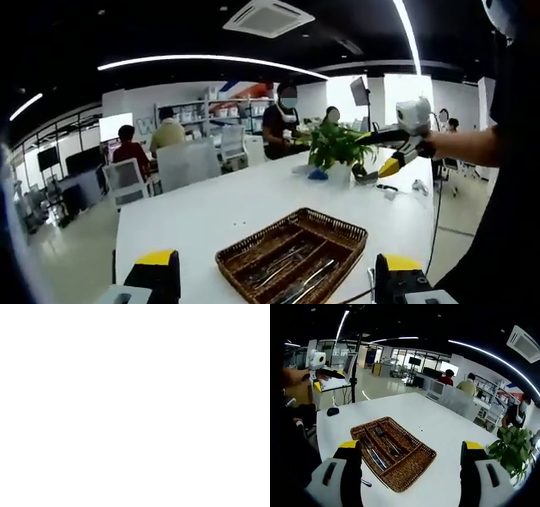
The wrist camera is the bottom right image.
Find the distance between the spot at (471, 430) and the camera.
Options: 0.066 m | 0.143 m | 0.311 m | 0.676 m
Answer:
0.676 m
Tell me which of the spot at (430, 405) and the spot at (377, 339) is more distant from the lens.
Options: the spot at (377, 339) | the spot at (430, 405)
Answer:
the spot at (377, 339)
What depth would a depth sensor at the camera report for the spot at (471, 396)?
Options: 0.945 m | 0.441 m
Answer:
0.945 m
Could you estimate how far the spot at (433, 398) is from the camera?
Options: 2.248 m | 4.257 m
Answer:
2.248 m
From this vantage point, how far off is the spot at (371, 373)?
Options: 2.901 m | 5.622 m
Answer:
5.622 m
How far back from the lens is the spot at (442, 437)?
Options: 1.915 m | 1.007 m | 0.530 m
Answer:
0.530 m
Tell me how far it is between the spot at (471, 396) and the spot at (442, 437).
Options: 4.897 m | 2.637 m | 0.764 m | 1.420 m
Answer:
0.764 m
